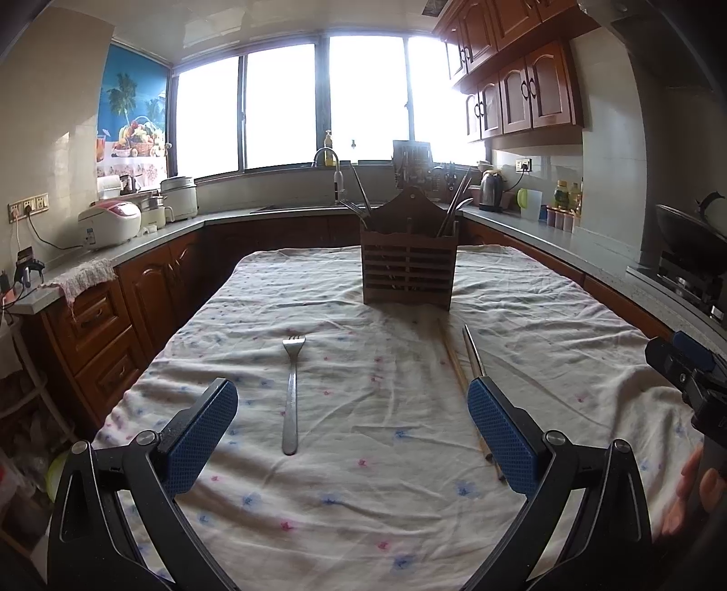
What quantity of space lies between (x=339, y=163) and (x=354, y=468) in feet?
5.952

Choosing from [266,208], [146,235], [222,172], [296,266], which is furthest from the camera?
[222,172]

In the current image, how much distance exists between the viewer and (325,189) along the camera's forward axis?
6.142ft

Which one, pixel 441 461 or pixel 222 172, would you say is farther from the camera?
pixel 222 172

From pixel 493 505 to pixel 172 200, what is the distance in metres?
1.985

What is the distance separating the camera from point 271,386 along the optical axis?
27.3cm

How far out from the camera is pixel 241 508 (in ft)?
0.471

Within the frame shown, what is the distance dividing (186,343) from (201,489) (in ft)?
0.787

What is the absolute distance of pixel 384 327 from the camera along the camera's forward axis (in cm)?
38.2

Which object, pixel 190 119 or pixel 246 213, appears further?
pixel 190 119

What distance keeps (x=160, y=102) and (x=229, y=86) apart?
0.624 meters

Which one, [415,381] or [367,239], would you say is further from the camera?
[367,239]

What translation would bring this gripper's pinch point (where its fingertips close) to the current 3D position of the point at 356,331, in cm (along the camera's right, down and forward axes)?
(0.9, 0.9, 24.3)

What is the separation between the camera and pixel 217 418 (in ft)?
0.294

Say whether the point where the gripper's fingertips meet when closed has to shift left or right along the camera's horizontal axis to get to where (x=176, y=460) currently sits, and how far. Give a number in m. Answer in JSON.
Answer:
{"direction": "left", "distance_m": 0.050}

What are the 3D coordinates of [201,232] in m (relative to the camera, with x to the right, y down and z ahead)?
(-0.832, -0.372, 1.386)

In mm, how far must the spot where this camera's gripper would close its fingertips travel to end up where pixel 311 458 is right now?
114

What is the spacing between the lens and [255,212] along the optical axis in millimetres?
1455

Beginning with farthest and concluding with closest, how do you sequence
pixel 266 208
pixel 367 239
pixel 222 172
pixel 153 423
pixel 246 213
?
pixel 222 172 → pixel 266 208 → pixel 246 213 → pixel 367 239 → pixel 153 423

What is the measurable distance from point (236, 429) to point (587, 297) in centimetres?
65.1

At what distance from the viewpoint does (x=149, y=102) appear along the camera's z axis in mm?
1354

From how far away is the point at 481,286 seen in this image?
19.93 inches

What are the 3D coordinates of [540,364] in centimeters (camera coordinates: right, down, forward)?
(23.3, 8.1, 27.7)

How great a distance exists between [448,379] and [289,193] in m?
1.900

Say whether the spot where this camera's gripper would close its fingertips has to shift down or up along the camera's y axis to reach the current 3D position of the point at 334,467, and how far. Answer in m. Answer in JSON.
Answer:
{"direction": "down", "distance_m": 0.093}

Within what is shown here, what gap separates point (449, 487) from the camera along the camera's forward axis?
0.161m

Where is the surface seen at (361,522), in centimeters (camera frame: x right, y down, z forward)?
(0.8, 14.6, 14.1)
